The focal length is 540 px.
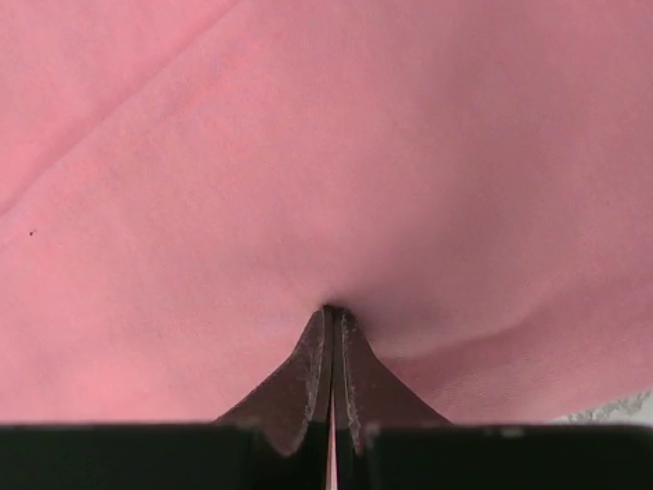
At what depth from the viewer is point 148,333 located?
0.566 ft

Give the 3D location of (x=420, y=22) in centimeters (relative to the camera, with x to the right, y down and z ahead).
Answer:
(2.3, -5.4, 13.0)

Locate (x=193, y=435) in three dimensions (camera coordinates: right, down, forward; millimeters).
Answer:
(-8, 12, 34)

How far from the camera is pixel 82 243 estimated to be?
0.569 ft

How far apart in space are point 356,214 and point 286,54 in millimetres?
46

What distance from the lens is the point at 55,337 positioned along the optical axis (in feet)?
0.605

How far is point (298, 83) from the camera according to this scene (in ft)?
0.465

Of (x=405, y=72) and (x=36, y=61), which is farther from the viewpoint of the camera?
(x=36, y=61)

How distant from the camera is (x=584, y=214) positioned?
0.127 meters

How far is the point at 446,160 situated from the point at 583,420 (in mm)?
76

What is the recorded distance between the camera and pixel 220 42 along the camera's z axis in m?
0.146

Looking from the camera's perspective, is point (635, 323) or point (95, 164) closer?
point (635, 323)

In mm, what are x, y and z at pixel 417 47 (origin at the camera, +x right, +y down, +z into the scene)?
(22, -48, 131)

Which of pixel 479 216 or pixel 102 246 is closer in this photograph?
pixel 479 216

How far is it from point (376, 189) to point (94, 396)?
0.398 feet

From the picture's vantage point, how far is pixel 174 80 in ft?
0.500

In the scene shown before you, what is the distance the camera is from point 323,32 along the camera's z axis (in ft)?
0.450

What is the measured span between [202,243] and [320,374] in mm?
74

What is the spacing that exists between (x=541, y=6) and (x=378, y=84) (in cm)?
4.1

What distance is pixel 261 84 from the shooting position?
0.145 metres

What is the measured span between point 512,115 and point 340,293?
0.064 meters
